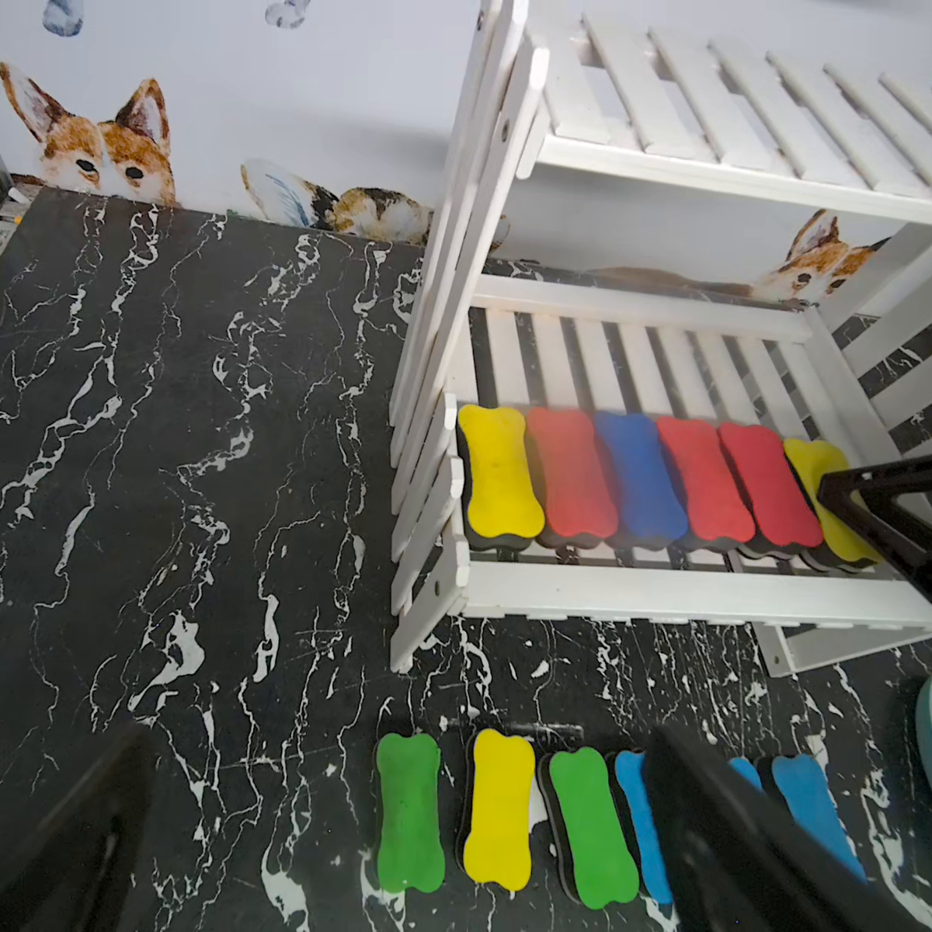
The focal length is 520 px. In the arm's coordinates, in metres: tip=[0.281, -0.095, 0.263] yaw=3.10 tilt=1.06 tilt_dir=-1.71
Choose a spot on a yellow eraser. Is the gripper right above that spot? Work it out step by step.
Yellow eraser: at (498, 849)
Where the gripper would land: (325, 798)
Error right in the picture ≈ 0.097 m
Error up in the picture ≈ -0.023 m
Picture right, in the arm's axes = (cos(yaw), sin(yaw)) = (cos(3.10), sin(3.10)) = (-0.999, 0.042)
Picture up, in the arm's axes = (-sin(yaw), cos(yaw)) = (-0.042, -0.999)
Move = error right · picture right + error up · picture up = 0.097 · (-0.999, 0.042) + (-0.023) · (-0.042, -0.999) = (-0.096, 0.027) m
Goal = tip + move = (0.281, -0.095) + (-0.096, 0.027) = (0.185, -0.068) m
Distance to move = √((-0.096)² + 0.027²) = 0.100 m
Lined up (within 0.02 m)? 0.100 ≥ 0.02, so no
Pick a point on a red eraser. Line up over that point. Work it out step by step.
Red eraser: at (721, 519)
Where the gripper would land: (325, 798)
Error right in the picture ≈ 0.178 m
Error up in the picture ≈ 0.106 m
Picture right, in the arm's axes = (cos(yaw), sin(yaw)) = (cos(3.10), sin(3.10)) = (-0.999, 0.042)
Picture up, in the arm's axes = (-sin(yaw), cos(yaw)) = (-0.042, -0.999)
Move = error right · picture right + error up · picture up = 0.178 · (-0.999, 0.042) + 0.106 · (-0.042, -0.999) = (-0.182, -0.098) m
Goal = tip + move = (0.281, -0.095) + (-0.182, -0.098) = (0.099, -0.193) m
Distance to move = √((-0.182)² + (-0.098)²) = 0.207 m
Lined up before moving (within 0.02 m)? 0.207 ≥ 0.02, so no
